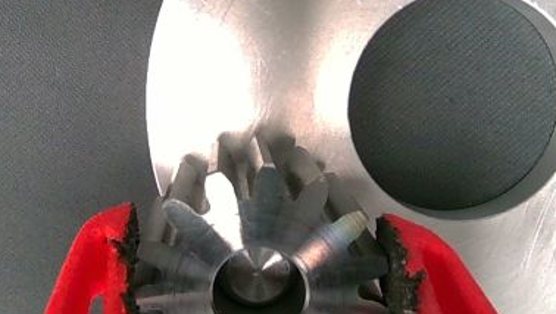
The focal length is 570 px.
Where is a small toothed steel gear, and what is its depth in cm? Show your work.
Pixel: (261, 283)
Endpoints: (157, 270), (367, 282)
Apparent size = sqrt((367 - 157)^2 + (282 - 270)^2) = 210 px
Actual size: about 3.2 cm
Depth = focal length * actual size / apparent size = 570 * 3.2 / 210 = 8.7 cm
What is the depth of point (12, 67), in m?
0.13
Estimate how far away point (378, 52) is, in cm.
12.4
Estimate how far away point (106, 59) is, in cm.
12.6
